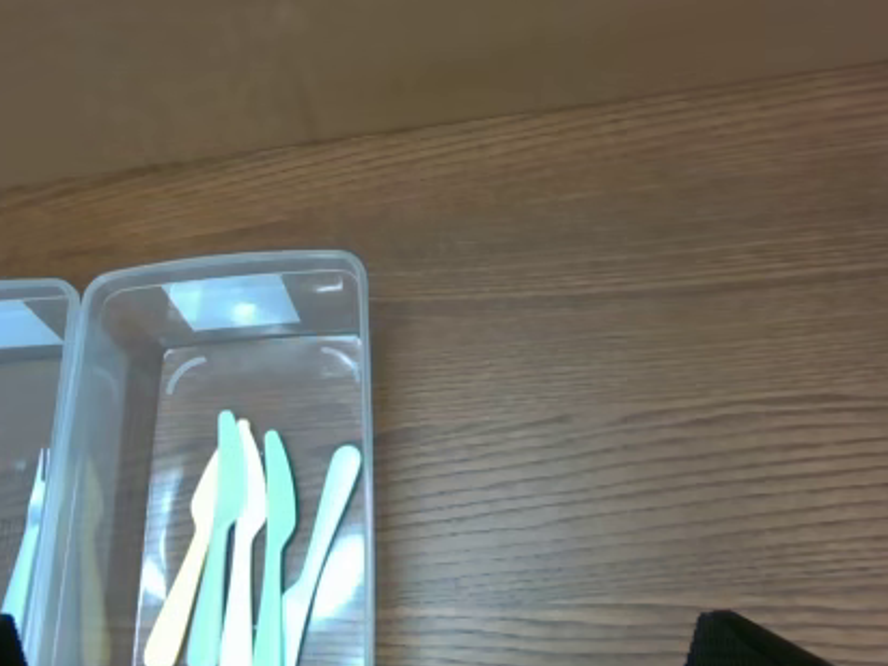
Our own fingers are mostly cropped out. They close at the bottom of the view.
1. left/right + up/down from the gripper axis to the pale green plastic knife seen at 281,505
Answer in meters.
Move the gripper 0.045m left and 0.198m down.
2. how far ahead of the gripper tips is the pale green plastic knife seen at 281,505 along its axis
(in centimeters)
Something like 32.3cm.
